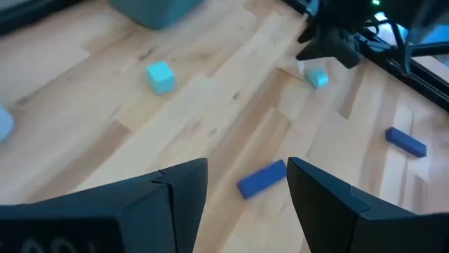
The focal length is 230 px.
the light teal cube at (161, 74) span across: 36 mm
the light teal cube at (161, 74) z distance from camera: 319 mm
